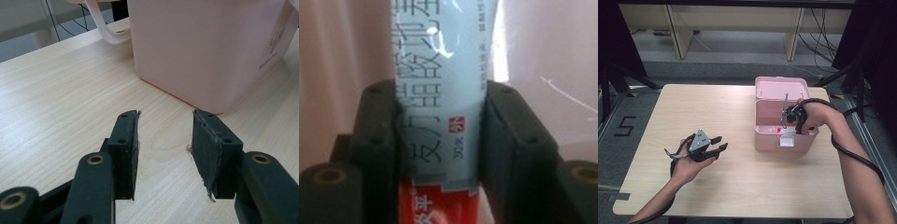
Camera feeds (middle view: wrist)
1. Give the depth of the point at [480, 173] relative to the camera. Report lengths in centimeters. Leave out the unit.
9.6
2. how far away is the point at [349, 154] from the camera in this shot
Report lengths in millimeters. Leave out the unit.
78
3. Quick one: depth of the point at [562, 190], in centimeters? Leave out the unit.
6.9
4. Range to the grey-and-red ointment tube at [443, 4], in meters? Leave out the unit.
0.079
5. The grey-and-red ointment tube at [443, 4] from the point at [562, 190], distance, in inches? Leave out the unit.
1.6
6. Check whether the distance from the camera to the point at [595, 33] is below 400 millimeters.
yes
